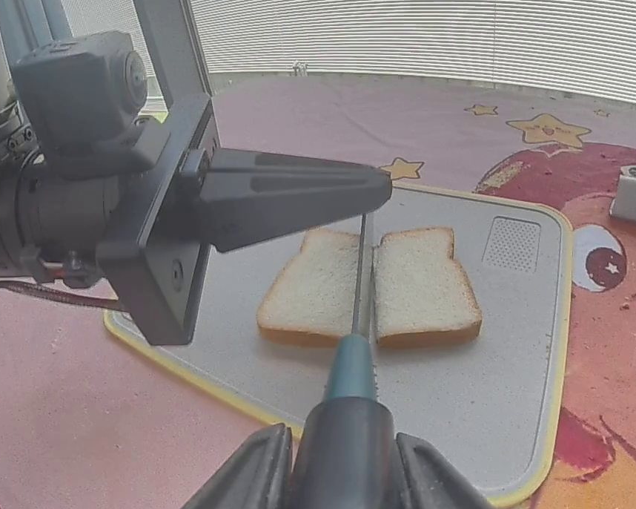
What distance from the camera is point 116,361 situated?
204 millimetres

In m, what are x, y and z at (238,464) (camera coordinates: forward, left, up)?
(0.074, 0.017, -0.043)

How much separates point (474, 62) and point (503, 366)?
2.711 ft

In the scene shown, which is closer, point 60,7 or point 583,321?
point 583,321

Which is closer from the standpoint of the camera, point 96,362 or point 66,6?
point 96,362

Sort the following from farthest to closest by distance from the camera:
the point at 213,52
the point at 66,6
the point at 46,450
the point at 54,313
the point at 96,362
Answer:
the point at 66,6 → the point at 213,52 → the point at 54,313 → the point at 96,362 → the point at 46,450

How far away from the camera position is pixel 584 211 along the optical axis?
9.07 inches

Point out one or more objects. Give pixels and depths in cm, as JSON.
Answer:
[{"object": "bread", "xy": [426, 289], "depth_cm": 18.6}, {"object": "cutting board", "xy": [485, 386], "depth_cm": 15.3}]

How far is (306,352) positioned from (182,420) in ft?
0.218

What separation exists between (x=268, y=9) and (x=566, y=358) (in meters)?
1.142

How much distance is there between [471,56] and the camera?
0.771 m

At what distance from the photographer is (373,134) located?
370 mm

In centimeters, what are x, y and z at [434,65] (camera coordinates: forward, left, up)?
(83.6, -27.2, 44.5)

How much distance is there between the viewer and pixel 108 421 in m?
0.175

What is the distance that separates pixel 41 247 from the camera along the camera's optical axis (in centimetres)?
13.1

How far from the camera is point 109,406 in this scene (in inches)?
7.15

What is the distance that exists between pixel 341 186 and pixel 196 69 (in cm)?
135.7

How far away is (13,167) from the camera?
129 mm
